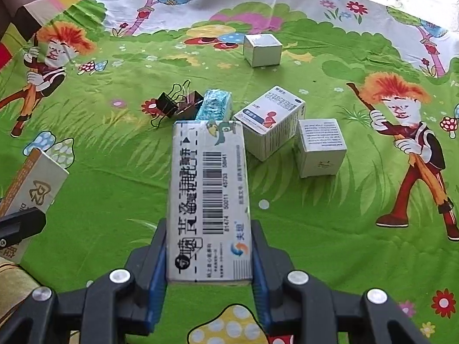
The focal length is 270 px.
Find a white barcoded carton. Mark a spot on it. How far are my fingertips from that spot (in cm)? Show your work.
Where the fingertips would meet: at (212, 229), depth ≈ 12.9 cm
White barcoded carton: at (209, 198), depth ≈ 10.6 cm
Forward = object depth - fingertip depth = 10.6 - 12.9 = -2.3 cm
Right of the fingertips ≈ -0.1 cm
Down from the fingertips ≈ -1.9 cm
Straight-line distance = √(forward² + right² + down²) = √((-2.3)² + (-0.1)² + (-1.9)²) = 3.0 cm
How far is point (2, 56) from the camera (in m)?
0.362
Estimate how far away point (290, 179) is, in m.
0.253
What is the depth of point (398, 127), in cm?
28.1
